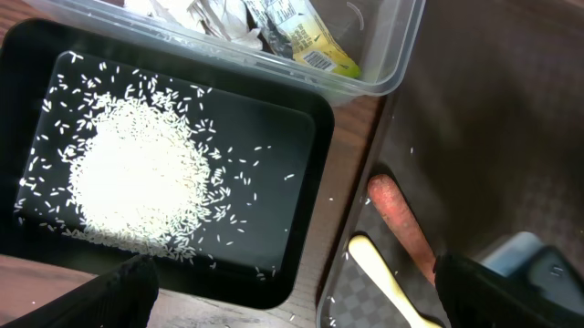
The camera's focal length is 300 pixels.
**Question:** Would you say the spot at pixel <391, 111> lies more than 0.4 m from where the camera is?
(A) Yes
(B) No
**Answer:** B

**Question:** Looking at this photo, what's the depth of the spot at pixel <66, 241>?
(A) 0.802 m
(B) 0.263 m
(C) 0.151 m
(D) 0.459 m
**Answer:** B

**Question:** Report the depth value at the spot at pixel <223, 146>.
(A) 0.279 m
(B) 0.176 m
(C) 0.442 m
**Answer:** A

**Question:** Find the depth of the spot at pixel <23, 89>.
(A) 0.357 m
(B) 0.175 m
(C) 0.250 m
**Answer:** C

**Question:** So how far away from us is the spot at pixel <231, 235> in this picture?
(A) 0.143 m
(B) 0.279 m
**Answer:** B

**Question:** How much distance separates the camera from the spot at pixel <212, 238>?
(A) 0.277 m
(B) 0.582 m
**Answer:** A

**Question:** What distance is the spot at pixel <139, 289> from the camera at?
(A) 0.125 m
(B) 0.088 m
(C) 0.177 m
(D) 0.063 m
**Answer:** B

**Question:** I need the actual distance from the spot at pixel <212, 238> to the spot at pixel <23, 89>, not the on-screen one.
(A) 0.205 m
(B) 0.367 m
(C) 0.115 m
(D) 0.657 m
**Answer:** A

